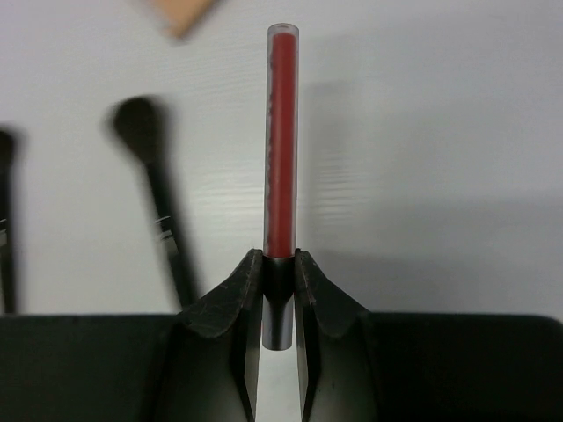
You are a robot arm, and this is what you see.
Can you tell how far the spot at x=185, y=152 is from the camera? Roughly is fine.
It's 19 cm away.
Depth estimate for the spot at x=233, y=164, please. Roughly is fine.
It's 19 cm away.
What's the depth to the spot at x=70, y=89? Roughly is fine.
About 21 cm.
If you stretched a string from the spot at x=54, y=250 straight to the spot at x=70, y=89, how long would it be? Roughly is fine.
Just about 10 cm.
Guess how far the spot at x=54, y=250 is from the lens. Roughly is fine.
Close to 21 cm.
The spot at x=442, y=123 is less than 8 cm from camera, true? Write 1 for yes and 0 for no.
0
